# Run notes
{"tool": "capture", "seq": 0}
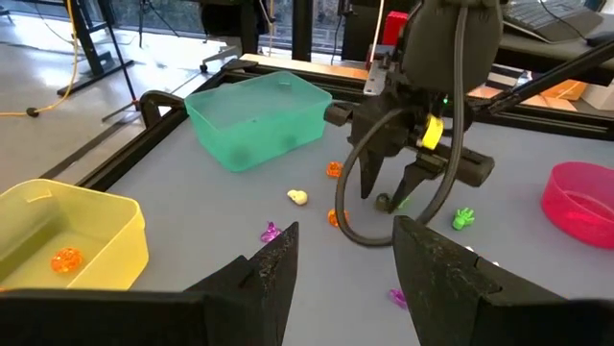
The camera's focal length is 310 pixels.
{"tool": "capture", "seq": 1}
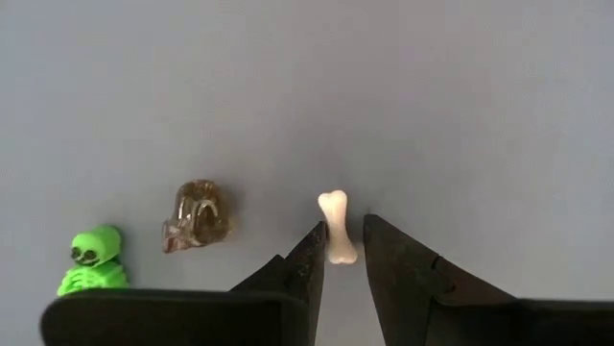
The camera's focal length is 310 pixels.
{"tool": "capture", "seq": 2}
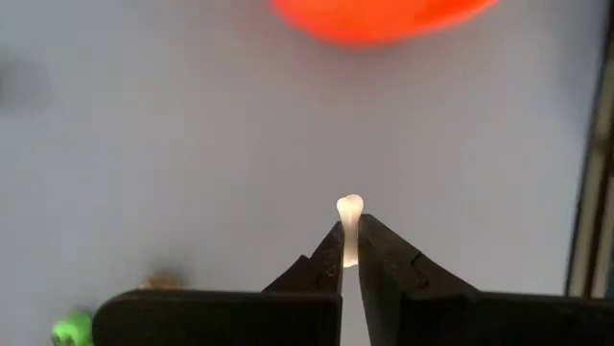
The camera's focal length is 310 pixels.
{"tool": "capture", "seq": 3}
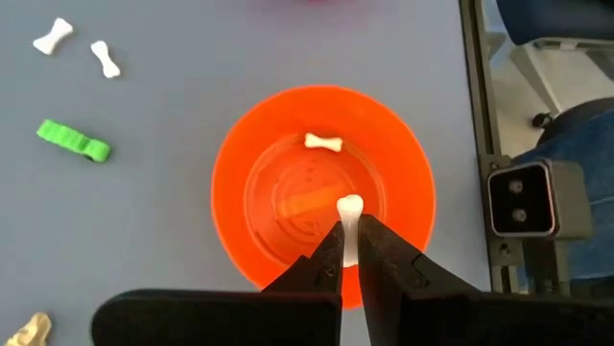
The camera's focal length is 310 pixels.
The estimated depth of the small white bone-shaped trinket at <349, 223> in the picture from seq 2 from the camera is 10 cm.
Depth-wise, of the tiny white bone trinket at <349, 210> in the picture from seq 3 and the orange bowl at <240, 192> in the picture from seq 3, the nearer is the tiny white bone trinket.
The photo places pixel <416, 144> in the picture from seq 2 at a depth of 14 cm.
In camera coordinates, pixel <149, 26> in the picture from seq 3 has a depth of 21 cm.
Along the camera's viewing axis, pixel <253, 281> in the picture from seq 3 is 15 cm out.
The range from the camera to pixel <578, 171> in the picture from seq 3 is 18 cm.
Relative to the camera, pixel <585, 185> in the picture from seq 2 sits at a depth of 15 cm.
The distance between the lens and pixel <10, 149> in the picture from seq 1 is 10 cm.
